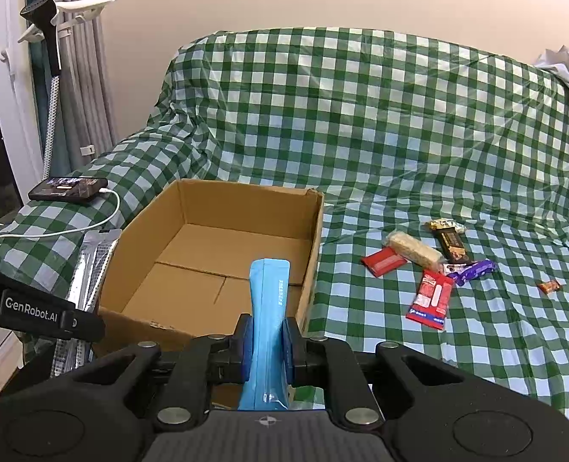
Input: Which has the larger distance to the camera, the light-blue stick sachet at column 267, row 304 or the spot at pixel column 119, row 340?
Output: The spot at pixel column 119, row 340, it's more distant.
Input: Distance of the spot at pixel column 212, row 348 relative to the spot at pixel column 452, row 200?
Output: Approximately 0.779 m.
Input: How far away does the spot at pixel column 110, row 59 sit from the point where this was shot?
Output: Roughly 0.937 m.
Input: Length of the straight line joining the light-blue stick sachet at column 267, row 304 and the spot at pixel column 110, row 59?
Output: 1.224 m
